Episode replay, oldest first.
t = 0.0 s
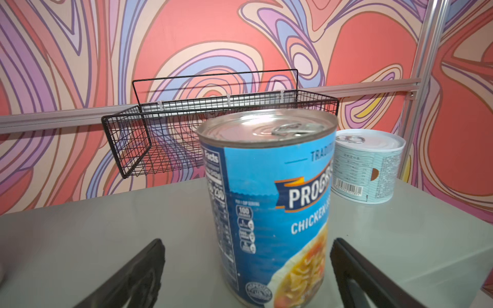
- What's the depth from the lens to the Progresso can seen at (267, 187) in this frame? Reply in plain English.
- Somewhere near 8.1 cm.
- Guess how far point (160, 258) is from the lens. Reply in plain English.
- Maybe 9.7 cm.
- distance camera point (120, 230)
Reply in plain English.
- I'd estimate 19.1 cm.
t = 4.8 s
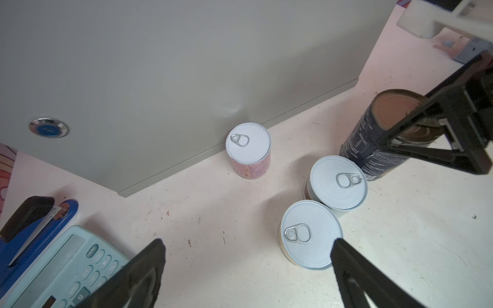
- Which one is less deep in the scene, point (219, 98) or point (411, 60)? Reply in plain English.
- Point (219, 98) is in front.
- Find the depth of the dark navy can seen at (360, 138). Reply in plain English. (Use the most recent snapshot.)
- Maybe 23.1 cm.
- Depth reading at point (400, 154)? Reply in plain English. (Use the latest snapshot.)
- The camera is 18.3 cm from point (400, 154).
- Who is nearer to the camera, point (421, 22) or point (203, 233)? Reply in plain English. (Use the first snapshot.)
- Closer: point (203, 233)
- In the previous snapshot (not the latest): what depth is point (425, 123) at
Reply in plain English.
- Its depth is about 53.6 cm.
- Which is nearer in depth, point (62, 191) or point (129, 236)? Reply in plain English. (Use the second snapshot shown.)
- Point (129, 236) is nearer the lens.
